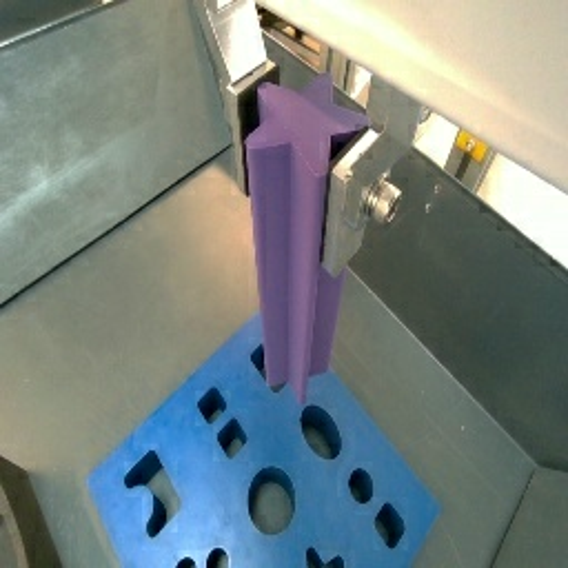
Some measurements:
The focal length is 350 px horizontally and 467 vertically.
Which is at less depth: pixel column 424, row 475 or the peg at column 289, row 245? the peg at column 289, row 245
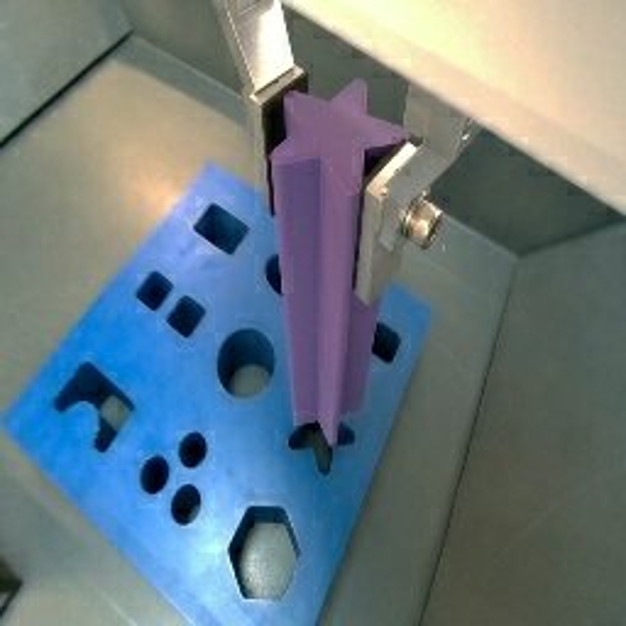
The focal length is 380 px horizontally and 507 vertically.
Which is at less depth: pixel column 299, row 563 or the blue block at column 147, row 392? pixel column 299, row 563
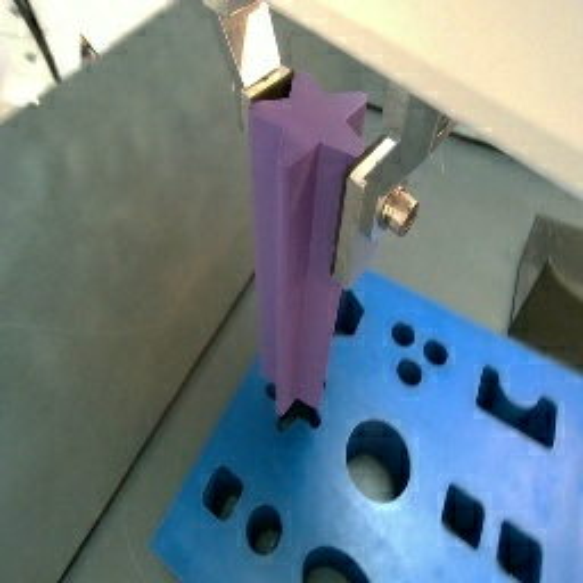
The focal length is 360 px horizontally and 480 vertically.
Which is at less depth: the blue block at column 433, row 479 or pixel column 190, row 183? the blue block at column 433, row 479
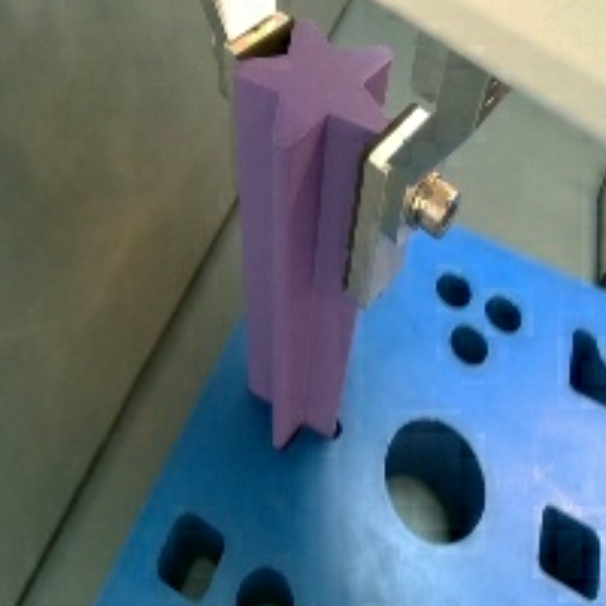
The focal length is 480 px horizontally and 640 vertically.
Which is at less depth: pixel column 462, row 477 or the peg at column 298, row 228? the peg at column 298, row 228
